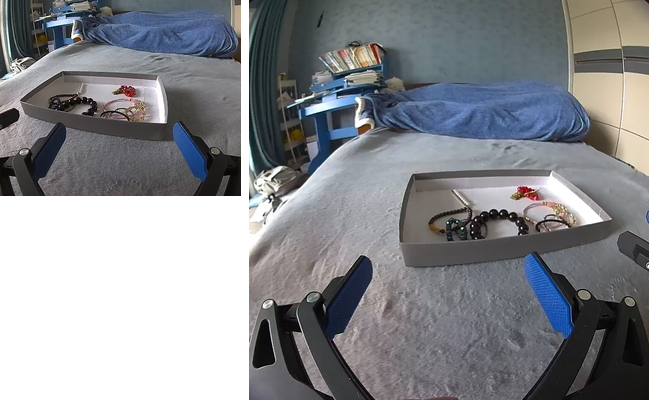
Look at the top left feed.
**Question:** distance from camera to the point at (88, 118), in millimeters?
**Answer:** Close to 199 millimeters.

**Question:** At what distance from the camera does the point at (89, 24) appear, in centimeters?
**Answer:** The depth is 103.3 centimeters.

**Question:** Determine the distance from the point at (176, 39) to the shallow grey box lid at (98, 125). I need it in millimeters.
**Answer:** approx 897 millimeters

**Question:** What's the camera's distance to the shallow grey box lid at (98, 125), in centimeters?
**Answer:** Roughly 20.3 centimeters.

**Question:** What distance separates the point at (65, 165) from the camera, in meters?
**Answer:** Roughly 0.157 meters from the viewpoint.

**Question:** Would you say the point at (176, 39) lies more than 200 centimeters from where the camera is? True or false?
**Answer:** false

